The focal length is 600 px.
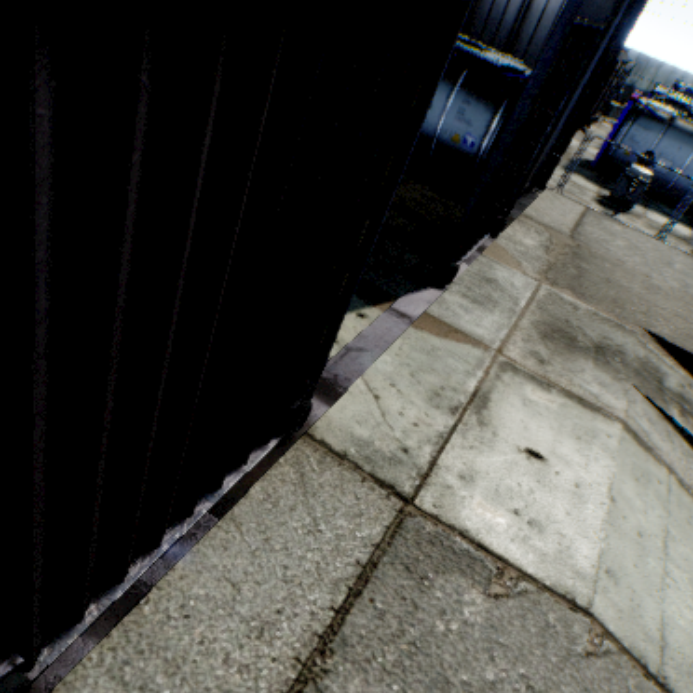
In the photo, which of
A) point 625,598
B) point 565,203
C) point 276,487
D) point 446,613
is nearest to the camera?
point 446,613

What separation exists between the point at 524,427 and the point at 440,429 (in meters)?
1.53

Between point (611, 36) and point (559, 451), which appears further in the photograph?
point (611, 36)

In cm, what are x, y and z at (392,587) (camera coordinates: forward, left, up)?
(564, -45, -240)

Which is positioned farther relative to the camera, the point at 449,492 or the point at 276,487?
the point at 449,492

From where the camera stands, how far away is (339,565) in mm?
5637

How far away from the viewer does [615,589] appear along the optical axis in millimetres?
6875

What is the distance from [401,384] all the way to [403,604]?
374 cm

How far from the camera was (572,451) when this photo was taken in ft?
29.0

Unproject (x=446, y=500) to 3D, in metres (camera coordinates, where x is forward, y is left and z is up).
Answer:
(6.99, -1.17, -1.86)

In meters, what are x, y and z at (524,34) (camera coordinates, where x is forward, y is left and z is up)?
(19.35, -4.95, 8.64)

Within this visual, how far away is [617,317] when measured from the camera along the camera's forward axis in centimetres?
1394

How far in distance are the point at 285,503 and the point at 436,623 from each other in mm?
1901

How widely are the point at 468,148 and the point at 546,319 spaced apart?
22.7ft

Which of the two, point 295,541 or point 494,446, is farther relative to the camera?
point 494,446

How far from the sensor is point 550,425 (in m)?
9.22

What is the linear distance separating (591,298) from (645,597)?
841 cm

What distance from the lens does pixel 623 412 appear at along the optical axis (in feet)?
34.0

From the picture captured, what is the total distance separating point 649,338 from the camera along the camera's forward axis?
13776 millimetres

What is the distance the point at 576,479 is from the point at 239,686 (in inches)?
224

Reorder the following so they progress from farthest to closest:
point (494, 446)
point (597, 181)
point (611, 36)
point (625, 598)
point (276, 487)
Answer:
point (597, 181), point (611, 36), point (494, 446), point (625, 598), point (276, 487)

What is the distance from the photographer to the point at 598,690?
559cm

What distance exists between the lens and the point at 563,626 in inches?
236
